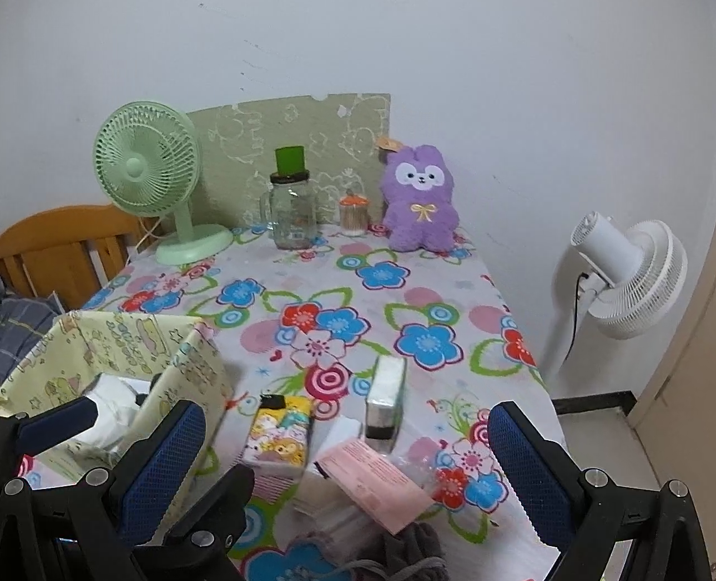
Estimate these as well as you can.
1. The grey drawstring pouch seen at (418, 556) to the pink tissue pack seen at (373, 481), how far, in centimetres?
approximately 6.7 centimetres
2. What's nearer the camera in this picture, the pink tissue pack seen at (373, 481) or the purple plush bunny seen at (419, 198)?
the pink tissue pack
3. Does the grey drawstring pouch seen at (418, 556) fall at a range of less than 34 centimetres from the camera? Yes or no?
yes
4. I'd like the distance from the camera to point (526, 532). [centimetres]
approximately 19.1 centimetres
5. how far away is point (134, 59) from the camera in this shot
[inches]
approximately 21.0 inches
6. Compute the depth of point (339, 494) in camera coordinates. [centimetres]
approximately 22.5 centimetres
